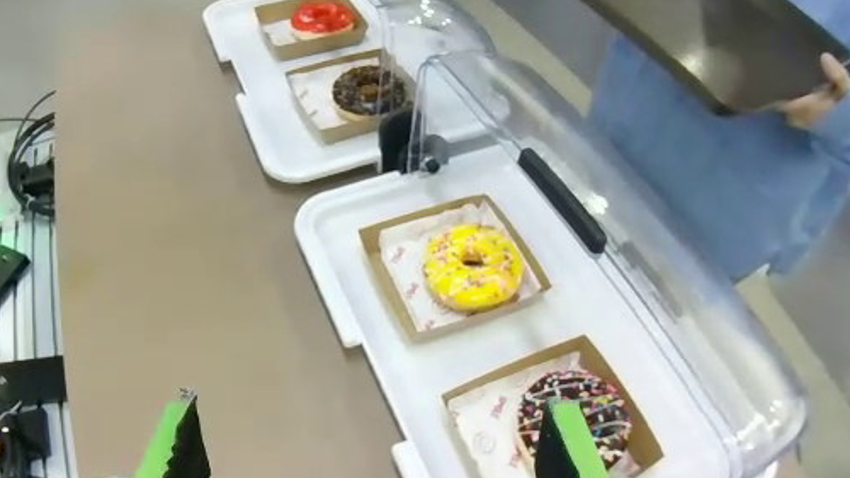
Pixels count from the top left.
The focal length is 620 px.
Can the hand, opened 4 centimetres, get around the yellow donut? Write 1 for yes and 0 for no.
0

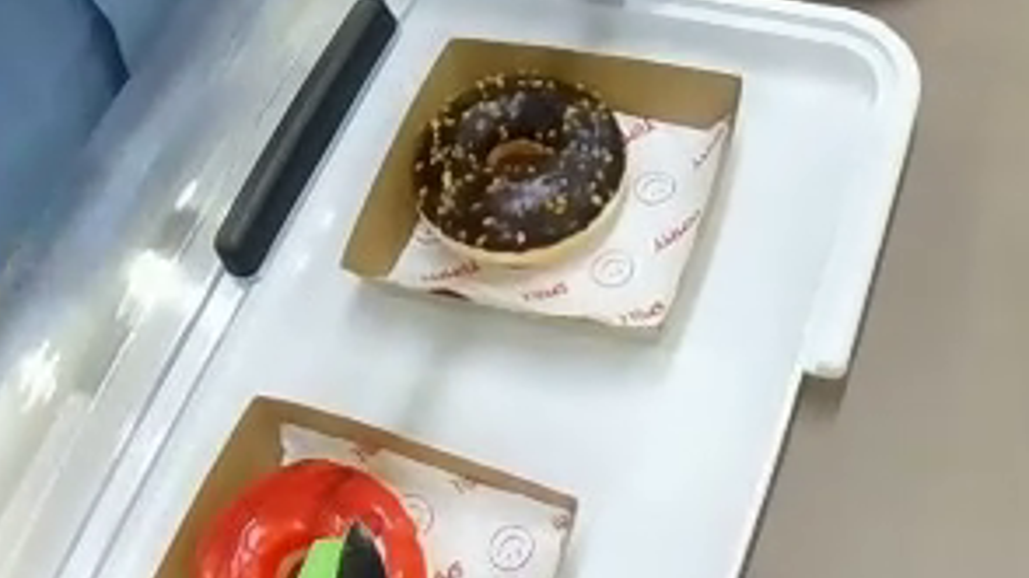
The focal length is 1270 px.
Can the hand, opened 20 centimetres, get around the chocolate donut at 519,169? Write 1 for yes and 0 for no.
1

